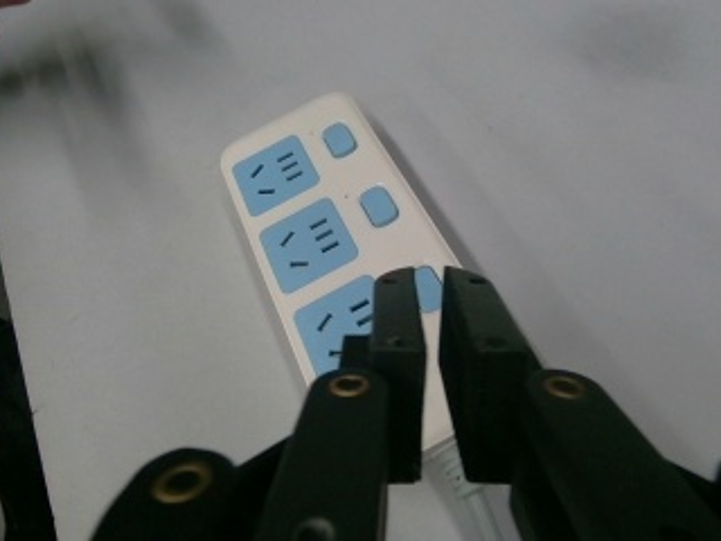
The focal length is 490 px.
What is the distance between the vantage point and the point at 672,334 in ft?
0.588

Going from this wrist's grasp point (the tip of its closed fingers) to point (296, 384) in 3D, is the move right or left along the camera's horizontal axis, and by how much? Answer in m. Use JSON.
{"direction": "left", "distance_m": 0.040}

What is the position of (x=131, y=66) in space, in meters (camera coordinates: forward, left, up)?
(0.340, 0.156, 0.140)

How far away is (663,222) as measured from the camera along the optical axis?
19.9 cm

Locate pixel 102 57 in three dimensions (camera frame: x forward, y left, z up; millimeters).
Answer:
(353, 183, 152)

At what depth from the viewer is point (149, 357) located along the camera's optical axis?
23.3 cm

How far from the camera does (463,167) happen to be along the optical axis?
23.5 centimetres

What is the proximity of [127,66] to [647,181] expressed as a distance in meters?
0.331

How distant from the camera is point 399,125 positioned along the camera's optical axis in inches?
10.12

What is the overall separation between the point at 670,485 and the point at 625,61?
0.249 metres

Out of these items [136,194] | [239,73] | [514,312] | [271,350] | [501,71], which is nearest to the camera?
[514,312]

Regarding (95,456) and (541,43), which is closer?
(95,456)

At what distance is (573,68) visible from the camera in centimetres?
24.5

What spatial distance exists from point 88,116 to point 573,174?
0.301 m

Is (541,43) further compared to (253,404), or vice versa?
(541,43)

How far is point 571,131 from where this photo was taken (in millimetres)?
229

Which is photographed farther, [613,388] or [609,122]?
[609,122]

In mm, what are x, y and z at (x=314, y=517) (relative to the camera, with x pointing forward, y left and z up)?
(47, 4, -24)

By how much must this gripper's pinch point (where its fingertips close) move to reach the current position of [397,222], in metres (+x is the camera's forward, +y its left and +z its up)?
(0.084, -0.002, 0.026)

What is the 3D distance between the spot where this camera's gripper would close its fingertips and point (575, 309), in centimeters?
10.9

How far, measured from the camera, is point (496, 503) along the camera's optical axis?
170mm

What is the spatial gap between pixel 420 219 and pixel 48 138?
27.2 centimetres

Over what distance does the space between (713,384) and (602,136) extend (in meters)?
0.117

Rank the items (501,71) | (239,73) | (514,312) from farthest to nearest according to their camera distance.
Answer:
(239,73)
(501,71)
(514,312)

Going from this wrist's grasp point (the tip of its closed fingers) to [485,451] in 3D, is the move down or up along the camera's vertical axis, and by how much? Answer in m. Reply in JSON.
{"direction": "down", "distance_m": 0.020}

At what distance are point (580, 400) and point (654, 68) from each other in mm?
235

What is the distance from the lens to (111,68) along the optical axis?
1.131 feet
